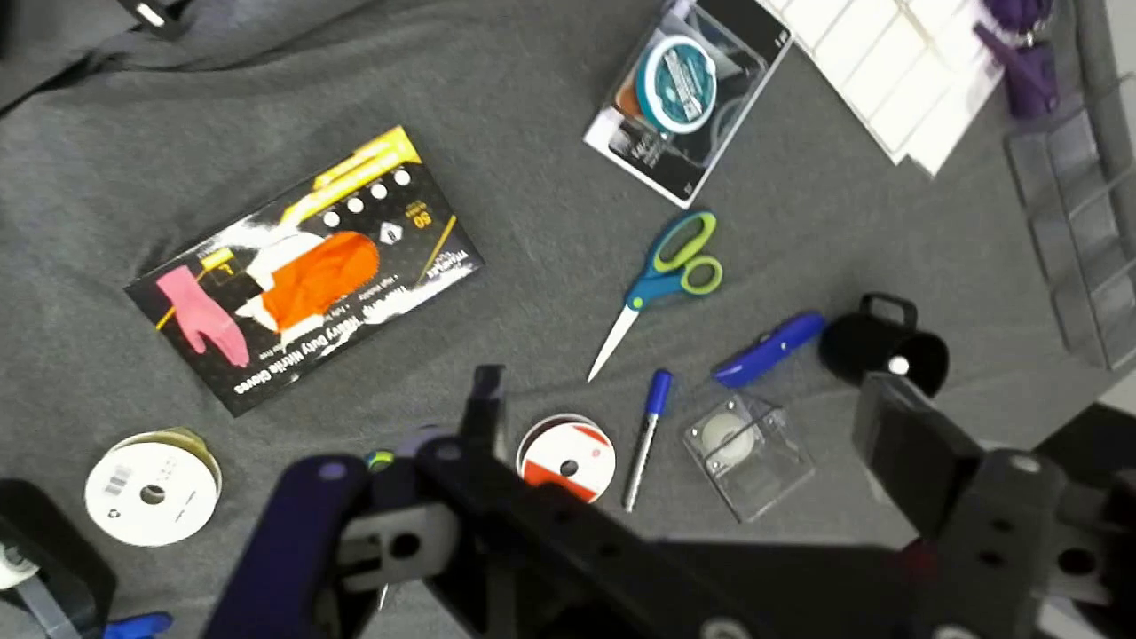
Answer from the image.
Looking at this photo, what's the depth of the orange disc @ column 569, row 458? Round it.
approx. 67 cm
Does the black box @ column 304, row 271 measure less than 7.4 cm from side to side? True or false?
false
Along its longest axis, how long is the black box @ column 304, row 271? Round it.
approx. 24 cm
Work out how far the black box @ column 304, row 271 is from the camera's viewpoint. Round it.
approx. 51 cm
